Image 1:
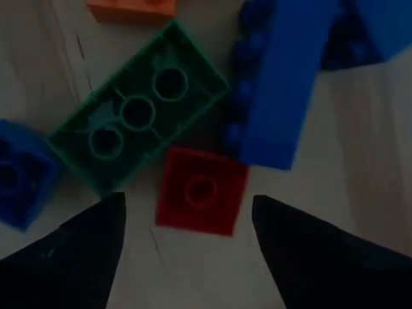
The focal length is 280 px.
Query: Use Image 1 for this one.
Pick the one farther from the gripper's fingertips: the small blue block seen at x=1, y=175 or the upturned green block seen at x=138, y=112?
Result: small blue block
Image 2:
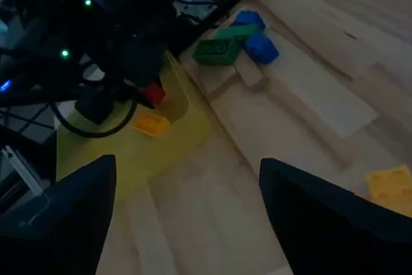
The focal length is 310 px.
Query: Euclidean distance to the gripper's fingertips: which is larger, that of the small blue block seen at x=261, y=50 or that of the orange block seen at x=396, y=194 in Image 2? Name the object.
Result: small blue block
